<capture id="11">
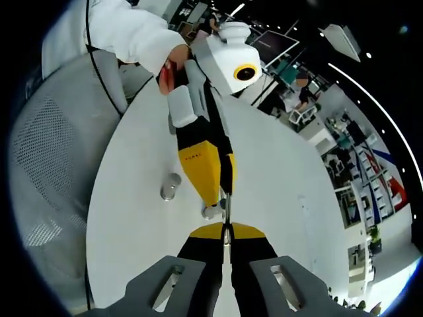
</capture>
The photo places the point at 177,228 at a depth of 205 mm.
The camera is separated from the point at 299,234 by 340 mm.
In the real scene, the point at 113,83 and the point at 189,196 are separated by 294 mm, point to point.
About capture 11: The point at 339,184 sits 3286 mm from the camera.
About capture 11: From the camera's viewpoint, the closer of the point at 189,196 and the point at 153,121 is the point at 189,196.
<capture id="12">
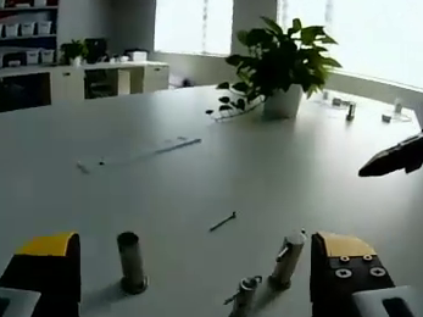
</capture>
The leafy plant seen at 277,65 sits 803 mm from the camera.
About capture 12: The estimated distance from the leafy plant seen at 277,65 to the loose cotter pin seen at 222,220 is 636 mm.
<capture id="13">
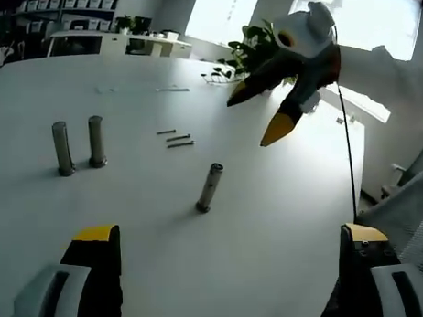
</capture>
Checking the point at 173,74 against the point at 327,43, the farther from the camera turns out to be the point at 173,74.
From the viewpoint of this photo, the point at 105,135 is 282 mm away.
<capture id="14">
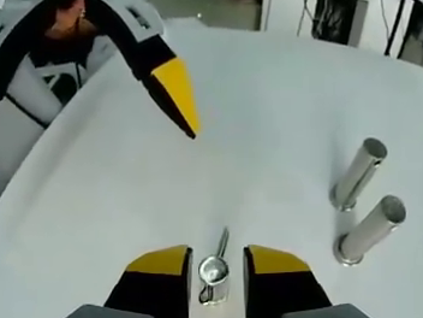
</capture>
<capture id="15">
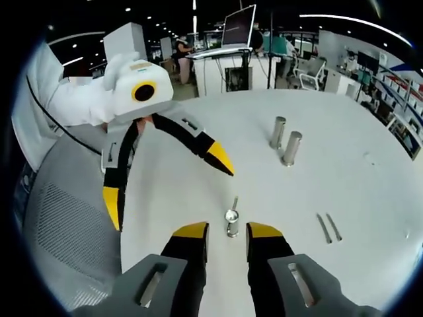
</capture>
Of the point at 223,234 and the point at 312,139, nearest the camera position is the point at 223,234.
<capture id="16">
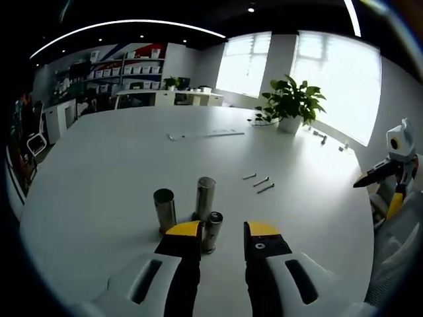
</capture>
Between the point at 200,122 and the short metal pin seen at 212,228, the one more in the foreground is the short metal pin seen at 212,228.
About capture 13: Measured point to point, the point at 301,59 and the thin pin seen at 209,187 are 200 mm apart.
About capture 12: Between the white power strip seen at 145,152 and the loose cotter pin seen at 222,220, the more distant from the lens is the white power strip.
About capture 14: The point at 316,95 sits 289 mm from the camera.
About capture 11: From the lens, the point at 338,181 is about 3317 mm away.
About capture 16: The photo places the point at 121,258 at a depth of 95 mm.
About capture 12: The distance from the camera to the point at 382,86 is 1922 mm.
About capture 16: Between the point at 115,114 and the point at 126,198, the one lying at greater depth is the point at 115,114.
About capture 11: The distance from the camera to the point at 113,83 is 200 mm.
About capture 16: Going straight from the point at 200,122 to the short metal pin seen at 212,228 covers 530 mm.
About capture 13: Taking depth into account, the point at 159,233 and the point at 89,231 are 103 mm apart.
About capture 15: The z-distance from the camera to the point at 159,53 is 3291 mm.
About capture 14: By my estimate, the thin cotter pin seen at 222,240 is 176 mm from the camera.
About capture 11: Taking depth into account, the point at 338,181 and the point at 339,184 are 128 mm apart.
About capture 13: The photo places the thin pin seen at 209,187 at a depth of 202 mm.
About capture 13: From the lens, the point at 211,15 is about 3099 mm away.
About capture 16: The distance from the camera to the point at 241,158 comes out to 352 mm.
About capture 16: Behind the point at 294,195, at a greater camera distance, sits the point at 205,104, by 2880 mm.
